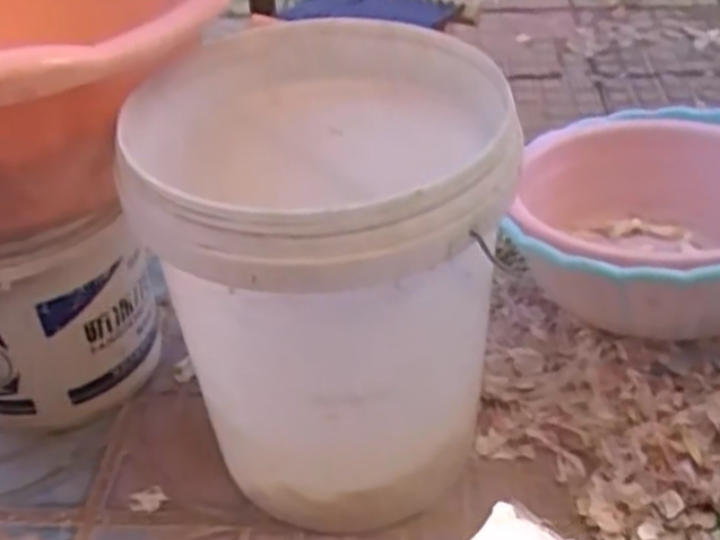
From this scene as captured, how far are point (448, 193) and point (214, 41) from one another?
29.4cm

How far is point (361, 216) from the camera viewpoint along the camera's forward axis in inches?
20.16

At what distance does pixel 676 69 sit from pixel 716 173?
0.55m

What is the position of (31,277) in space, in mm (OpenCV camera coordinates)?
(-305, 7, 767)

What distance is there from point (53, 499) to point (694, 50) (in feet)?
4.08

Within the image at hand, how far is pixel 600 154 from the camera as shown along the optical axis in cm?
92.6

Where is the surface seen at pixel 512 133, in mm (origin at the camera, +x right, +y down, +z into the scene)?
(104, -93, 558)

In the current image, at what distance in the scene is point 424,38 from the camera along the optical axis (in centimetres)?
72.7

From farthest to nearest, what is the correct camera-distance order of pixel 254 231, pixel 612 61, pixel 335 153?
pixel 612 61
pixel 335 153
pixel 254 231

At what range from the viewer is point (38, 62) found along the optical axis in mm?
585

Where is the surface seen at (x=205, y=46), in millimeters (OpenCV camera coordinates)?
(-132, -191, 704)

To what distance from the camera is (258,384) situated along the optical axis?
0.68 metres

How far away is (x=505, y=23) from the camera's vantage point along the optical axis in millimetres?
1551

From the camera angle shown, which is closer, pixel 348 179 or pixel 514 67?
pixel 348 179

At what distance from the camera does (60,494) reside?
84.3 cm

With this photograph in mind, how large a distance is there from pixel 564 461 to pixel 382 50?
426 millimetres

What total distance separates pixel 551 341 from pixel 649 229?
192mm

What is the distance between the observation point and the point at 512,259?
1019 millimetres

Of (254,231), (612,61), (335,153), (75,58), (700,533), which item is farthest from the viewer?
(612,61)

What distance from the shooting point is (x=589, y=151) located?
0.92m

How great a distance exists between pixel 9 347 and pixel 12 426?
0.464 ft

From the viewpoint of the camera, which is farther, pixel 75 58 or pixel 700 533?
pixel 700 533

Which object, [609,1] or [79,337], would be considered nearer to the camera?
[79,337]
